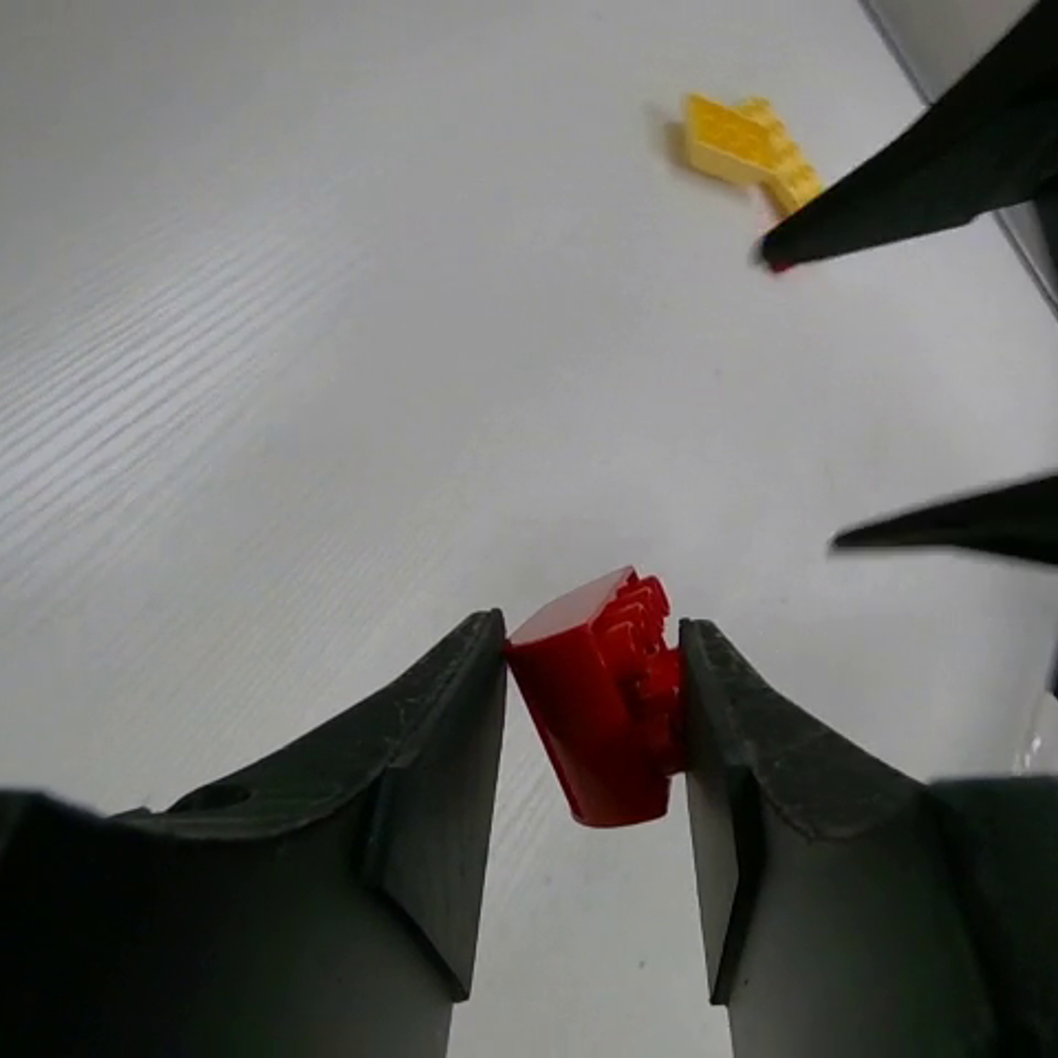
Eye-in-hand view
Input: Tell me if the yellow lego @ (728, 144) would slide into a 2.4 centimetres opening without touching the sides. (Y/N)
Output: N.
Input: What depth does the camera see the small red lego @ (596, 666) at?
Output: 12.8 centimetres.
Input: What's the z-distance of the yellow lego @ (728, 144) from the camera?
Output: 48.2 centimetres.
